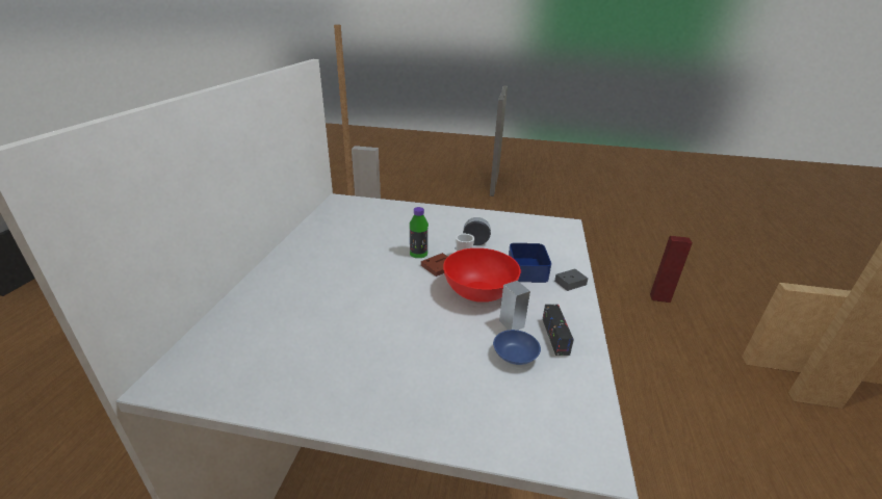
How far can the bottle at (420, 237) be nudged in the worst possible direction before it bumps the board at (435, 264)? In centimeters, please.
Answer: 2.9cm
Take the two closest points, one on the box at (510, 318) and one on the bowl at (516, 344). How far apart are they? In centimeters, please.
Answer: 2.1cm
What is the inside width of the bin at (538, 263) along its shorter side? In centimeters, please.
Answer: 9.7cm
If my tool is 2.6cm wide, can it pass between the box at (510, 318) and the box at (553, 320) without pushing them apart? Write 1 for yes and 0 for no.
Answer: 1
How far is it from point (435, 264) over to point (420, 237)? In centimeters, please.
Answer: 9.0cm
